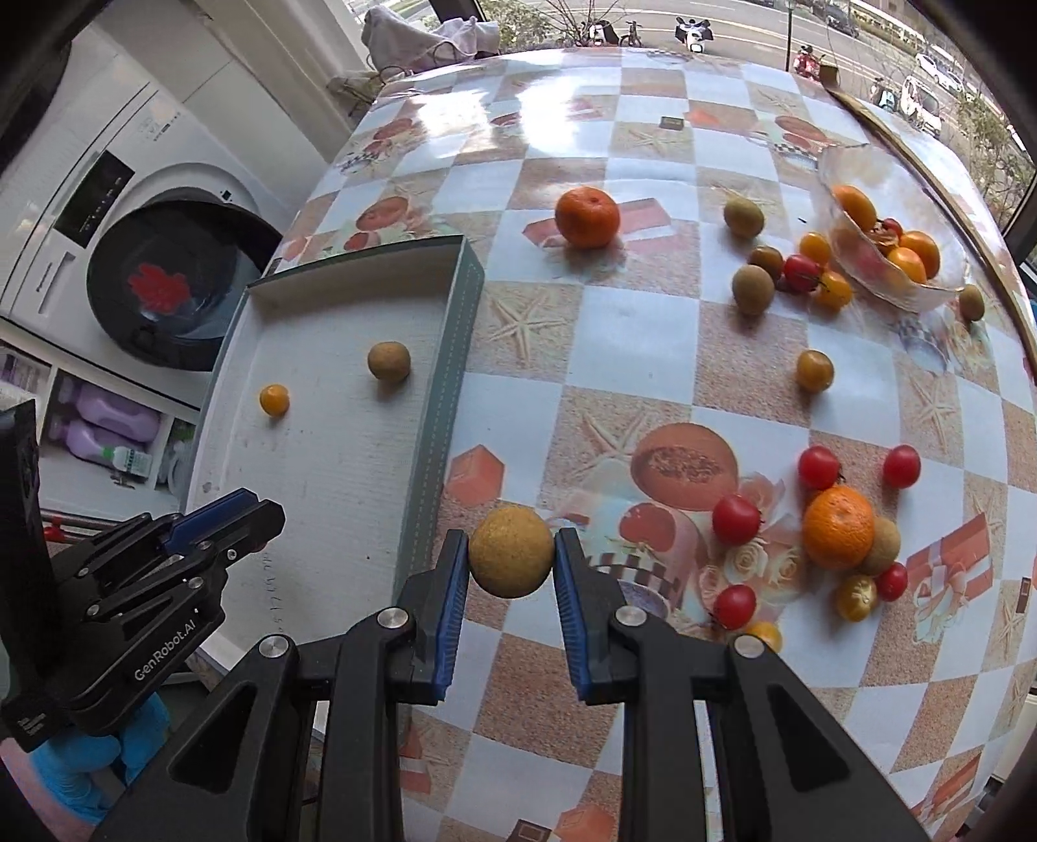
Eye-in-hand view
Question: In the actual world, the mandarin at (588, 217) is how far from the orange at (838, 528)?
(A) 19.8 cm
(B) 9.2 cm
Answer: A

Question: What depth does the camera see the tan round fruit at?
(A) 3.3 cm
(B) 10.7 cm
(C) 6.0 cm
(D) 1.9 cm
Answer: B

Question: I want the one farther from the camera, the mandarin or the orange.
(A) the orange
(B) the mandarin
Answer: B

